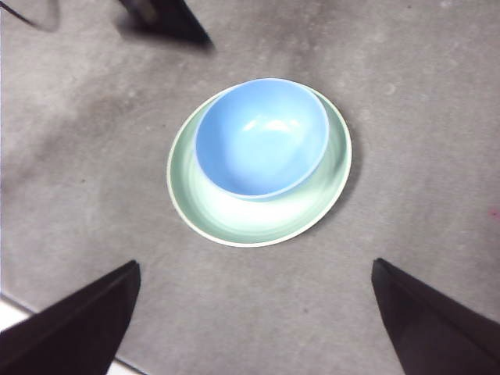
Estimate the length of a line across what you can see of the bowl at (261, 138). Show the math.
True size ~ 13.7 cm
Opposite edges: (200, 169), (323, 107)
Size in the image = sqrt((323 - 200)**2 + (169 - 107)**2) = 138 px
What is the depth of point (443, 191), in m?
0.343
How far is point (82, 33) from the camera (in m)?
0.567
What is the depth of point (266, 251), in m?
0.358
